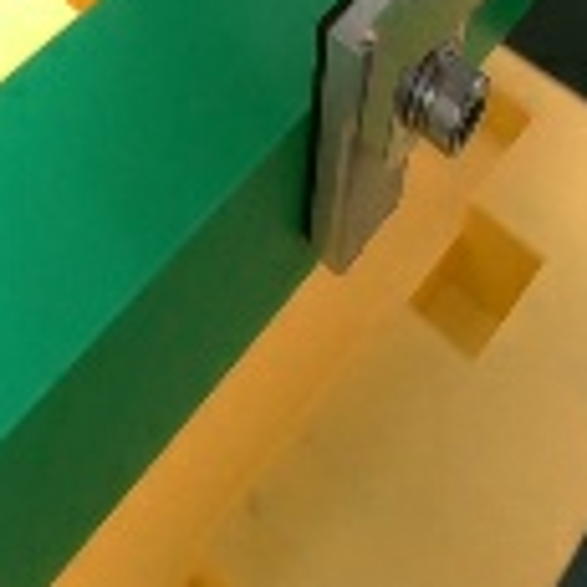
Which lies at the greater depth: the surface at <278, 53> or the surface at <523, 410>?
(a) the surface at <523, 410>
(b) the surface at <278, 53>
a
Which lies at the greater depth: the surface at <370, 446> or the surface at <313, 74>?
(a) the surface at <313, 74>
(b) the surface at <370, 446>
b
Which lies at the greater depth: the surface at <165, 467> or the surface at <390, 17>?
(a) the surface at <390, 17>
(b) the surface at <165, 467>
b
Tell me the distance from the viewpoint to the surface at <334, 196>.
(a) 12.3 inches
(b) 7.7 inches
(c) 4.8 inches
c
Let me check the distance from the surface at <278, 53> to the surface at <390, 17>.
0.8 inches
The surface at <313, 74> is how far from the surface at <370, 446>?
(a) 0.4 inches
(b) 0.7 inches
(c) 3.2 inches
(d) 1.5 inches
c
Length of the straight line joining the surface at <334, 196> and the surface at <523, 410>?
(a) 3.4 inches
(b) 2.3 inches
a
